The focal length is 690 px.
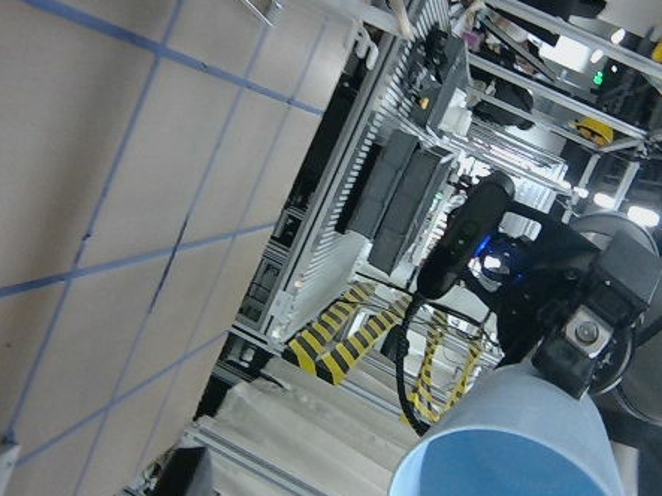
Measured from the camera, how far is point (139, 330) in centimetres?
77.3

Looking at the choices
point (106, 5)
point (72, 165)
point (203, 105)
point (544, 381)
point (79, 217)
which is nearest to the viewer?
point (544, 381)

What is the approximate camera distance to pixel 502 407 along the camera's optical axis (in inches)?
11.08

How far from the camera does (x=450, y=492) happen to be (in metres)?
0.303

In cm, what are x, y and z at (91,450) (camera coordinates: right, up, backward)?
(-26.8, -22.7, -81.0)

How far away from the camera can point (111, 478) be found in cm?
88.0

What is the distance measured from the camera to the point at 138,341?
781 mm

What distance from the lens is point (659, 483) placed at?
135mm

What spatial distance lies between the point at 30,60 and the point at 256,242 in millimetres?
519

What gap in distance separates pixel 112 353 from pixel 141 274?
9.4cm

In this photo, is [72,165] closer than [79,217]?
Yes

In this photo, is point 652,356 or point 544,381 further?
point 652,356

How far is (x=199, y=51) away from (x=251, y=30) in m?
0.089

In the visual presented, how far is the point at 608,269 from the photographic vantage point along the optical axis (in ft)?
1.302

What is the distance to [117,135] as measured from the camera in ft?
1.858

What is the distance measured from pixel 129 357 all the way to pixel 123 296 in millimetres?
108

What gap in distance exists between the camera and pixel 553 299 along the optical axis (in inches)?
16.33

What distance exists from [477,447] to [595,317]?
0.107m

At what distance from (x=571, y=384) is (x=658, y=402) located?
130 mm

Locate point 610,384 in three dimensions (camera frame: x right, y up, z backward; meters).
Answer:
(0.145, -0.071, -0.356)

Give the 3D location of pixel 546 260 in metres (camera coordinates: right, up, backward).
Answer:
(0.132, -0.008, -0.419)

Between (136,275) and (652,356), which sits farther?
(136,275)

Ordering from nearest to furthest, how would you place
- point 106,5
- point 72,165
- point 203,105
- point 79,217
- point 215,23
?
point 106,5 → point 72,165 → point 79,217 → point 215,23 → point 203,105
